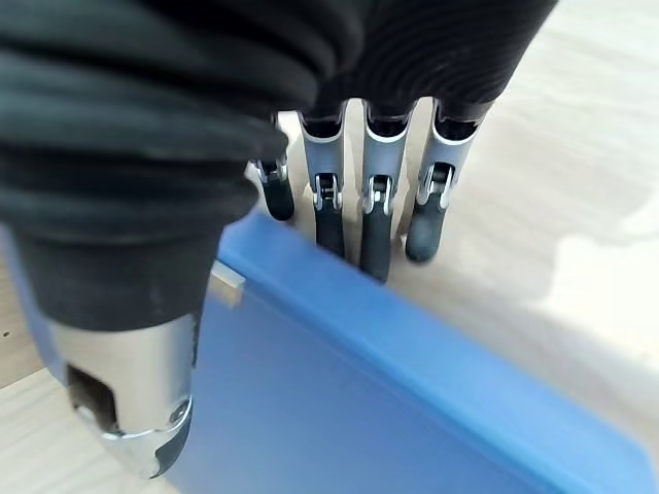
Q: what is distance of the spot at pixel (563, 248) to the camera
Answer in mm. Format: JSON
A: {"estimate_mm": 145}
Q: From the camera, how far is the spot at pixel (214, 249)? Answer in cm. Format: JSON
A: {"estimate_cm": 6.4}
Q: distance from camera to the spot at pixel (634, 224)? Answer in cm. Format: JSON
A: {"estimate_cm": 13.4}
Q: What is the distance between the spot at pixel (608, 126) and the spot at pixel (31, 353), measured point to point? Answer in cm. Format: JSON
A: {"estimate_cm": 38.9}
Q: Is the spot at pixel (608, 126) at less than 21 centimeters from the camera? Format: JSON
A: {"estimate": true}
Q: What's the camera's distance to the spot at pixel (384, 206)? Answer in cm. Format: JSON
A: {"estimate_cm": 13.6}
